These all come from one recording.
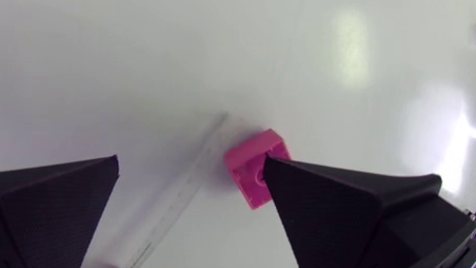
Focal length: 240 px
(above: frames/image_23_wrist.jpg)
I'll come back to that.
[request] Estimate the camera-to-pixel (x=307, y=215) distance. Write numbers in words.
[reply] eight centimetres
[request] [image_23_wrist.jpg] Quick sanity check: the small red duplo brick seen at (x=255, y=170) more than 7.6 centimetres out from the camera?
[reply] yes
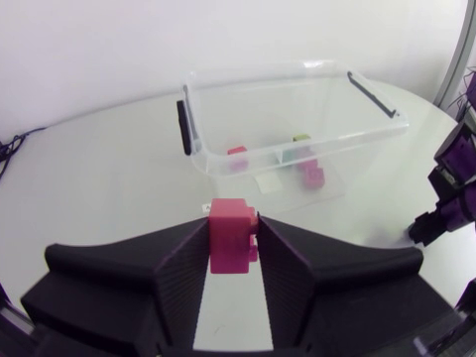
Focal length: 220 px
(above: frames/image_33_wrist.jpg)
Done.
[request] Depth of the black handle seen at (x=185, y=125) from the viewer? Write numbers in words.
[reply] twenty-three centimetres
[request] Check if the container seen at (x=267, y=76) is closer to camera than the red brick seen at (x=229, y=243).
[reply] no
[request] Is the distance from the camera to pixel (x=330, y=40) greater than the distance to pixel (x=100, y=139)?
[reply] yes
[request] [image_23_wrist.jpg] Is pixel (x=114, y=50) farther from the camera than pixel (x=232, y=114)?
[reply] no
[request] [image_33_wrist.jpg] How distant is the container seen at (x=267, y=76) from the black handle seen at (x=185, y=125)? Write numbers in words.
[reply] seventeen centimetres
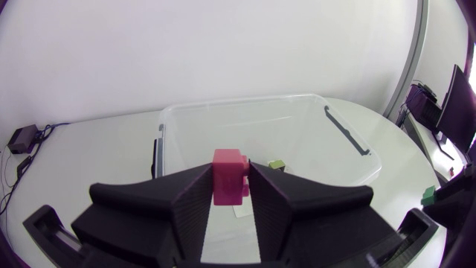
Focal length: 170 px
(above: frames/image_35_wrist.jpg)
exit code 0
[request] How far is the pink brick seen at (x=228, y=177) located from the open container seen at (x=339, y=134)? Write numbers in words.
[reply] twenty-four centimetres
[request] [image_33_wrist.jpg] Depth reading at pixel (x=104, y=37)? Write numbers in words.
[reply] thirty-nine centimetres
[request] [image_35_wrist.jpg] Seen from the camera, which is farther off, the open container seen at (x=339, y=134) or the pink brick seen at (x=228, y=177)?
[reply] the open container
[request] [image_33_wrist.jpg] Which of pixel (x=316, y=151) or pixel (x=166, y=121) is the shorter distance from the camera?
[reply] pixel (x=316, y=151)
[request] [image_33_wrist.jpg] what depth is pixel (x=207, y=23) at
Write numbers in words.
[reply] forty-five centimetres
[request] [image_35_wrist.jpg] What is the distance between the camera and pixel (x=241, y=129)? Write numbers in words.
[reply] twenty-eight centimetres
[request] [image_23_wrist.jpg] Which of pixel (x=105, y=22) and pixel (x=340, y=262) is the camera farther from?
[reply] pixel (x=105, y=22)
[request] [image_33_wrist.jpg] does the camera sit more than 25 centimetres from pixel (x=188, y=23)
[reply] yes
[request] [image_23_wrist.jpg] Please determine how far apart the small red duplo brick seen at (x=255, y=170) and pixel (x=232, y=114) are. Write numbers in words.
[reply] three centimetres
